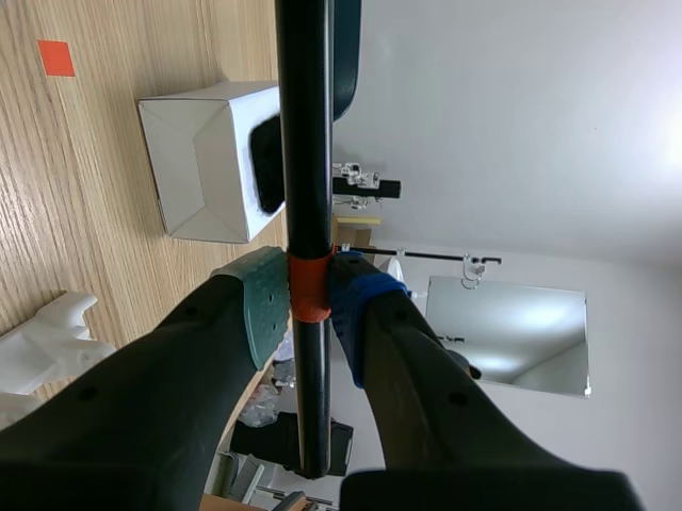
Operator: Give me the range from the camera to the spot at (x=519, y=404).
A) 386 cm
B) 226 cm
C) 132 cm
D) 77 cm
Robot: B
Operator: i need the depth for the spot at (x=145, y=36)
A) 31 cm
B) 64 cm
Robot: A
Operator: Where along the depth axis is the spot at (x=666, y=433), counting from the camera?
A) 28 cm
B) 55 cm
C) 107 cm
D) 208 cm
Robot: D
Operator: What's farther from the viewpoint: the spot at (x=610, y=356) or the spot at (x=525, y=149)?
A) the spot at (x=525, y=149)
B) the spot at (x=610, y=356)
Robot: B
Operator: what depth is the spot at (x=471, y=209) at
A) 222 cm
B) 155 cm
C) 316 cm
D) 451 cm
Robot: A
